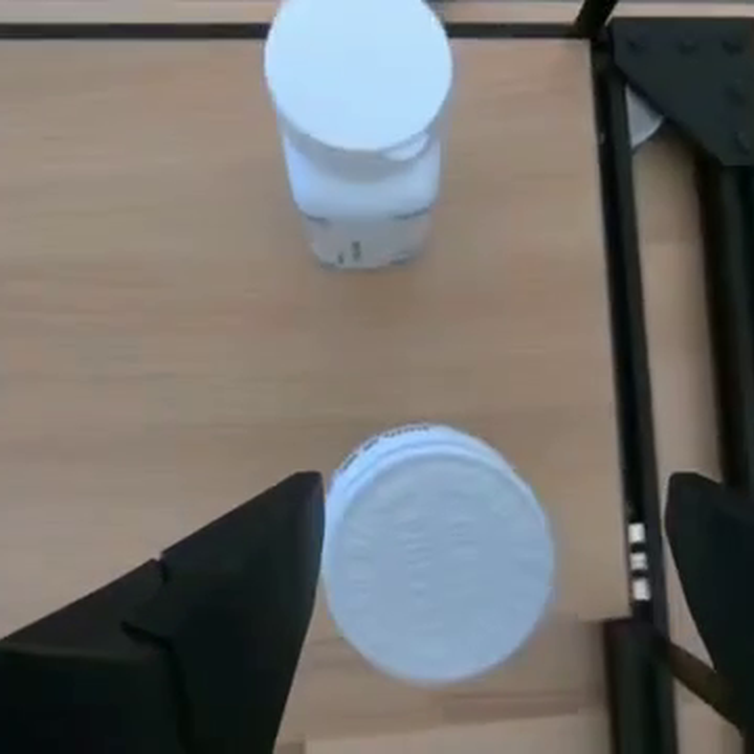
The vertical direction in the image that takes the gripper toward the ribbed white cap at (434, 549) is down.
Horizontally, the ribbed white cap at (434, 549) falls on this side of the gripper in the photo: left
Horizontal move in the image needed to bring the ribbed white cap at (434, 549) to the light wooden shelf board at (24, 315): left.
